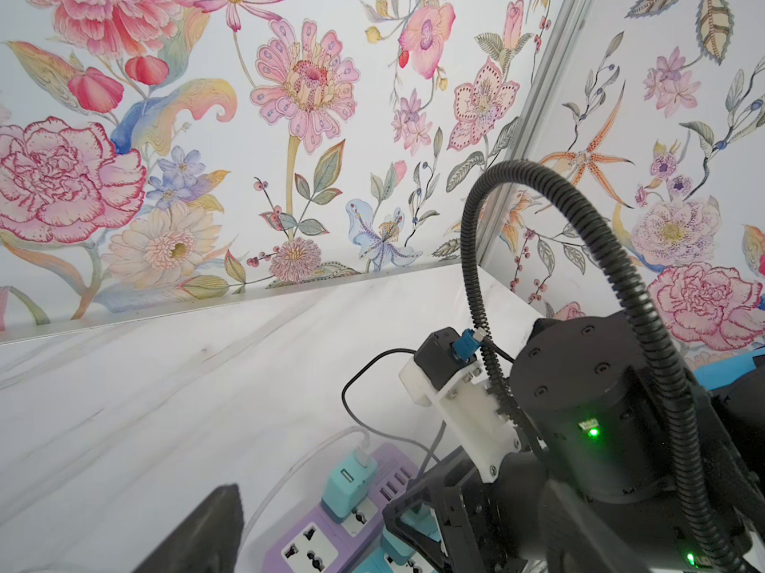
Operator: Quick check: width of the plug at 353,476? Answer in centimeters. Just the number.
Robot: 3.4
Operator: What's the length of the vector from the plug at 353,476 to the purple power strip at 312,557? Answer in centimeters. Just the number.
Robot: 6.5
